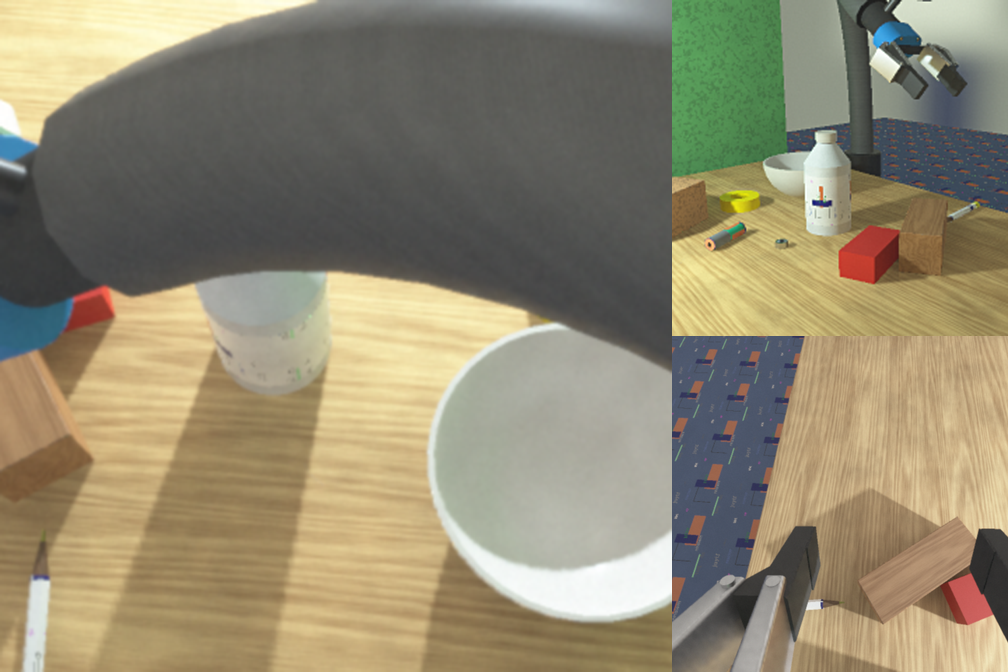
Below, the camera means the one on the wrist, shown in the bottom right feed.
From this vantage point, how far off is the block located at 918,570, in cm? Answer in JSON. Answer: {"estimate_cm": 25.6}
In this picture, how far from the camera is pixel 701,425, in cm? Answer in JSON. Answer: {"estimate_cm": 142.9}
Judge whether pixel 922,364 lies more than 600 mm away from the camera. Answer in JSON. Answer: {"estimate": false}
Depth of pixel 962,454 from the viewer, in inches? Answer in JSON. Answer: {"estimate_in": 14.2}
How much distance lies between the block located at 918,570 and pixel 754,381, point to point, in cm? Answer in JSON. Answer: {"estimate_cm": 160.4}
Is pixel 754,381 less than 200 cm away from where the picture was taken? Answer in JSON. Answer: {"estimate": true}
